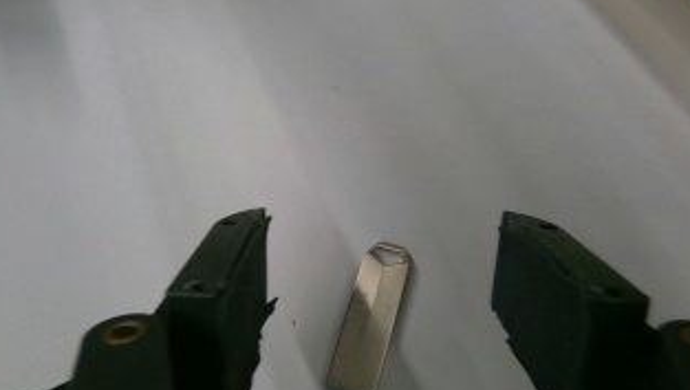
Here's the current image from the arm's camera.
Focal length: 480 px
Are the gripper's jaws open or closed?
The jaws are open, with a wide gap between them.
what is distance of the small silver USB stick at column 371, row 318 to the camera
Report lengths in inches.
Depth: 4.7 in.
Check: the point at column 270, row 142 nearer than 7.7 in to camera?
yes
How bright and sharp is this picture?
The picture is rather dim and a little soft, with muted colours.
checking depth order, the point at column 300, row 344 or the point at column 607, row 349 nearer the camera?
That's the point at column 607, row 349.
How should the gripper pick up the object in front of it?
Close the jaws gently on its two long sides, keeping it centred between them.
